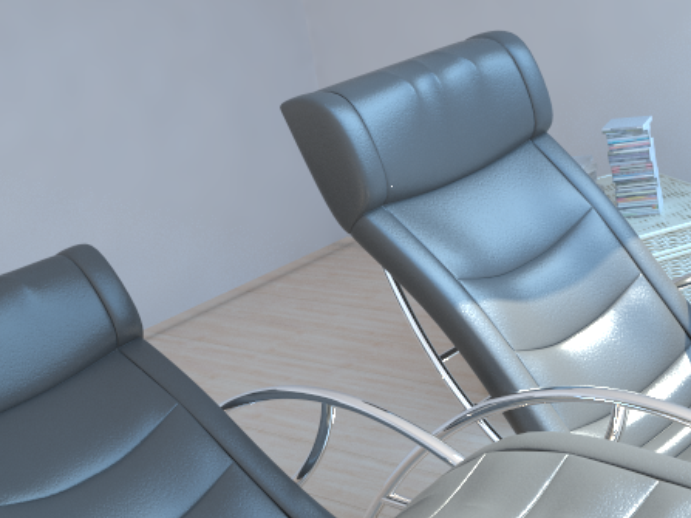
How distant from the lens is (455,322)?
9.75 feet

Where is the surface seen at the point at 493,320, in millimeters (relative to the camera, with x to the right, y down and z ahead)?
(325, 134, 3011)

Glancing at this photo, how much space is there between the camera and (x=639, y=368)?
10.5 feet

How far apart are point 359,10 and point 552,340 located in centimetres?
305

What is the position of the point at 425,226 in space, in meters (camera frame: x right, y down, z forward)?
(0.18, -0.07, 3.11)

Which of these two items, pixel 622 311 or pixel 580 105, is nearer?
pixel 622 311

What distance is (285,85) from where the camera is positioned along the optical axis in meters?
6.07

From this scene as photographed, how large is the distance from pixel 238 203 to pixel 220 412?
2869 millimetres

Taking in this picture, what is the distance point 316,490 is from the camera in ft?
13.2

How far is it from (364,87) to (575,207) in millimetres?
639

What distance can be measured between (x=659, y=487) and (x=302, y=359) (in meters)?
2.96

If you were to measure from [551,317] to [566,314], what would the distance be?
0.05 m

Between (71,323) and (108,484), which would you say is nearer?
(108,484)

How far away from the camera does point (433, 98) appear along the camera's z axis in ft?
10.5

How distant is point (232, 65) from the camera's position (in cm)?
585

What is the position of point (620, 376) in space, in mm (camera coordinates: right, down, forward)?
(631, 267, 3159)

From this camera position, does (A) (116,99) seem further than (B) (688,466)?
Yes

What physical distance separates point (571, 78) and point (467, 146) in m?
2.06

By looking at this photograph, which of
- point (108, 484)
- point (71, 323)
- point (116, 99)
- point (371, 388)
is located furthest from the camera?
point (116, 99)

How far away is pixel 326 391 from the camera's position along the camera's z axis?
293cm

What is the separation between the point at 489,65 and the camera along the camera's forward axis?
336cm

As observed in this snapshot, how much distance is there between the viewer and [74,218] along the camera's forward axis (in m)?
5.36

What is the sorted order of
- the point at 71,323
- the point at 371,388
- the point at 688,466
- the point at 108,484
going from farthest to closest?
the point at 371,388 → the point at 71,323 → the point at 108,484 → the point at 688,466
